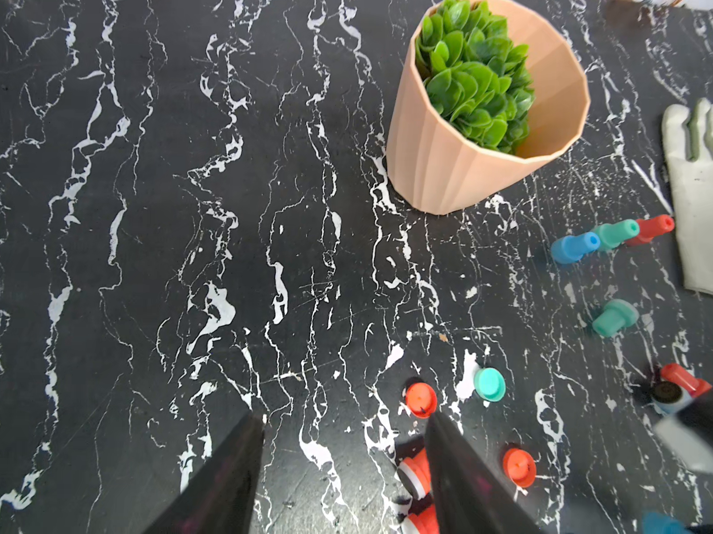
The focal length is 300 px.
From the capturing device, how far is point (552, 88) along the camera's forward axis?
0.780 ft

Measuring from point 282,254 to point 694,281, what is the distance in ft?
1.467

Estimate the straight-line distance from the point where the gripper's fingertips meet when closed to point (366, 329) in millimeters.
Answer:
175

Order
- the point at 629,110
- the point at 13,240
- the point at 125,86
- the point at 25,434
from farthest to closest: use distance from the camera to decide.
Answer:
the point at 629,110 → the point at 125,86 → the point at 13,240 → the point at 25,434

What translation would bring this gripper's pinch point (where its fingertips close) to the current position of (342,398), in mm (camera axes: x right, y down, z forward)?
(-10, 55, 158)

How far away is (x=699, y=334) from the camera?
333 mm

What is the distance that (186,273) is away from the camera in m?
0.254

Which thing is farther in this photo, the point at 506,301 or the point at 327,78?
the point at 327,78

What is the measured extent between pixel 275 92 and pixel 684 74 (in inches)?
22.47

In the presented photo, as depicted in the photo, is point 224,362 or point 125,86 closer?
point 224,362

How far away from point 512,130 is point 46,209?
1.259 ft

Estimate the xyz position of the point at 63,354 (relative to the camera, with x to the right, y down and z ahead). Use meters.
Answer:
(-0.227, 0.063, 0.225)

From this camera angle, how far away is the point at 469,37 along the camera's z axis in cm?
20.7

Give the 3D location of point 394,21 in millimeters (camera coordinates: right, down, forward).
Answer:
(46, -284, 364)

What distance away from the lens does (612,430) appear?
11.44 inches

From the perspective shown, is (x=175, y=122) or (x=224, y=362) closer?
(x=224, y=362)

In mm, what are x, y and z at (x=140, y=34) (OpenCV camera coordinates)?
(-225, -227, 298)

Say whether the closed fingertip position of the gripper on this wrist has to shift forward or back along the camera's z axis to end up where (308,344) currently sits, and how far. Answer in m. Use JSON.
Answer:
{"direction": "forward", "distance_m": 0.163}

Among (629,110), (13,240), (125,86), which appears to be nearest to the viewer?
(13,240)

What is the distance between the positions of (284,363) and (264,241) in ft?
0.337

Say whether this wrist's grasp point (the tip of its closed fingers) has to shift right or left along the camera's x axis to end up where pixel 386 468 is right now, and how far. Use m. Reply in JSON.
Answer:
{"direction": "right", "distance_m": 0.027}

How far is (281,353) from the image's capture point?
25.3 cm

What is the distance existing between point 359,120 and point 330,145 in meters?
0.045

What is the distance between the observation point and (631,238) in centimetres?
33.3

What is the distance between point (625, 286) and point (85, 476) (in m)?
0.513

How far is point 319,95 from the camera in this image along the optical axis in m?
0.320

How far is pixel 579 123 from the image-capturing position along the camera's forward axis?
21.0 cm
